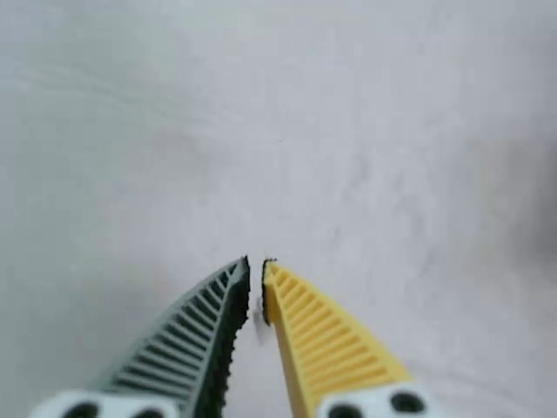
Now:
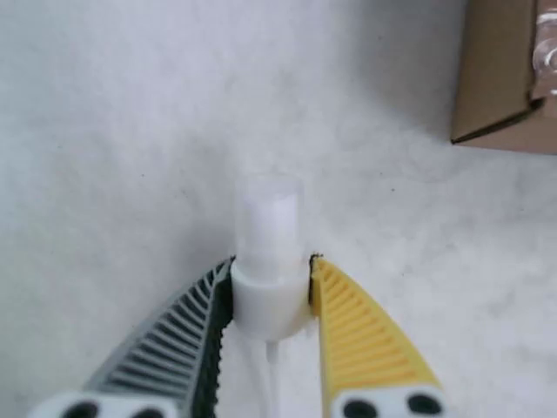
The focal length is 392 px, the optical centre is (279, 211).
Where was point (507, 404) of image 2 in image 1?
out of view
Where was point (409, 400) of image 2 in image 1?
on the gripper
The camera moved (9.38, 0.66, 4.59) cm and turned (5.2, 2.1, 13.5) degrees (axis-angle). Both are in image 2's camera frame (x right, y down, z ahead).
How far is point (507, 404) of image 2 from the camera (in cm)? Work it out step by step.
Same point in image 1: out of view, so can't triangulate
Depth by eye ≈ 14.1 cm
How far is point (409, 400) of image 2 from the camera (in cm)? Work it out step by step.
Same point in image 1: it moves with the camera, so can't triangulate
Depth by eye ≈ 7.6 cm
